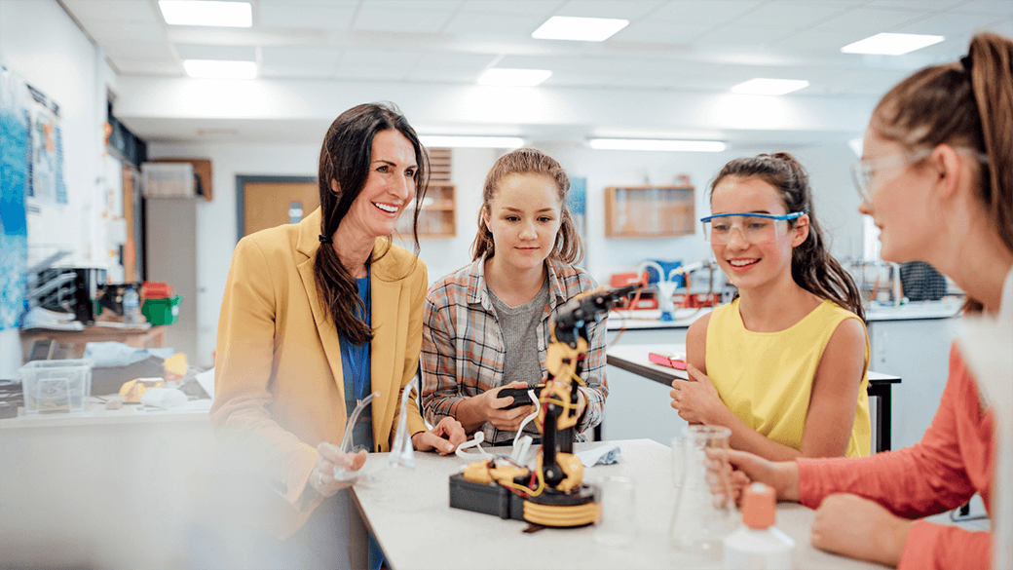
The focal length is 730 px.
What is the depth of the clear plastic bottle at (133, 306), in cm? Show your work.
Opposite edges: (129, 285), (138, 324)
Actual span ≈ 22.1 cm
Span in the image = √((138 - 129)² + (324 - 285)²) = 40 px
Depth = focal length × actual span / span in the image = 730 × 22.1 / 40 = 403.3 cm
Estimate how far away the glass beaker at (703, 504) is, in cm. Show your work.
Opposite edges: (710, 425), (704, 555)
Actual span ≈ 17.0 cm
Span in the image = √((710 - 704)² + (555 - 425)²) = 130 px
Depth = focal length × actual span / span in the image = 730 × 17.0 / 130 = 95.5 cm
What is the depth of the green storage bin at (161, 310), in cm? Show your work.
Opposite edges: (141, 312), (179, 308)
Actual span ≈ 22.7 cm
Span in the image = √((179 - 141)² + (312 - 308)²) = 38 px
Depth = focal length × actual span / span in the image = 730 × 22.7 / 38 = 436.1 cm
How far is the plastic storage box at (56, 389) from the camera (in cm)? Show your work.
Opposite edges: (22, 386), (90, 386)
Actual span ≈ 20.5 cm
Span in the image = 90 - 22 = 68 px
Depth = focal length × actual span / span in the image = 730 × 20.5 / 68 = 220.1 cm
